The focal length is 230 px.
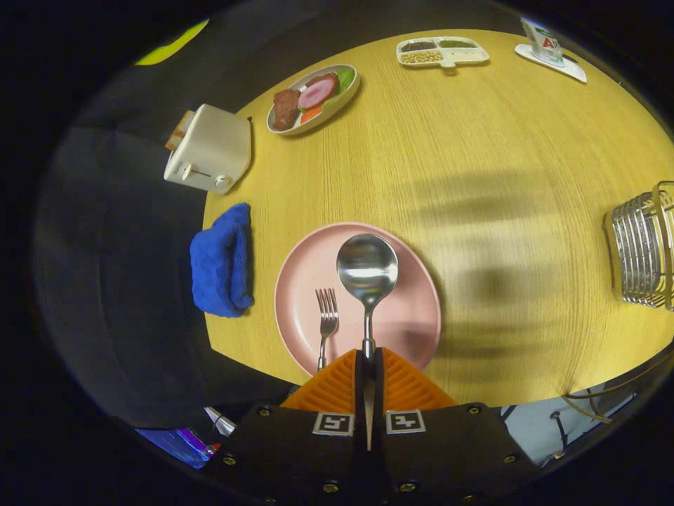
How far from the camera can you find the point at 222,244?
0.31 meters

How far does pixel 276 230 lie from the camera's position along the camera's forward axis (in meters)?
0.33

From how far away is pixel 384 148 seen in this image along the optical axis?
0.25m

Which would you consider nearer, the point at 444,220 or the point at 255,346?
the point at 444,220

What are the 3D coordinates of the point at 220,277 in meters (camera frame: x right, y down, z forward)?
(-0.177, 0.041, 0.307)

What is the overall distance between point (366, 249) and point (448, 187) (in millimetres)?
121

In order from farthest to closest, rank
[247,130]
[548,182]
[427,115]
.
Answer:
[247,130]
[427,115]
[548,182]

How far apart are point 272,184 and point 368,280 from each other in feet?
0.96

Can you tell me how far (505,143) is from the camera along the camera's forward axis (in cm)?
15.9

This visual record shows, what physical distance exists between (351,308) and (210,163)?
36.6 centimetres

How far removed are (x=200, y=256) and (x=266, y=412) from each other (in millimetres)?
339

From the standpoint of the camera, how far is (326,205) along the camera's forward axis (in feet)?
0.92

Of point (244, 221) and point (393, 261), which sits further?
point (244, 221)

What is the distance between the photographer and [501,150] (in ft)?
0.53

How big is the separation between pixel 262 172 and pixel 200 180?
0.13 m

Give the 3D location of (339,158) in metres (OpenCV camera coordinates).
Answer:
(-0.001, -0.147, 0.284)

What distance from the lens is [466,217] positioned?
0.594ft

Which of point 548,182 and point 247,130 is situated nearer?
point 548,182

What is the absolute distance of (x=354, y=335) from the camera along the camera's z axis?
0.769 ft

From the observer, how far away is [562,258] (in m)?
0.12

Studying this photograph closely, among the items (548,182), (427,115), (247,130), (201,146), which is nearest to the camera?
(548,182)

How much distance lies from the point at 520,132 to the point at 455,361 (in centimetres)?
28.8

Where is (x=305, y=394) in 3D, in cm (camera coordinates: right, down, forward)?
(-1.7, 7.3, 8.3)
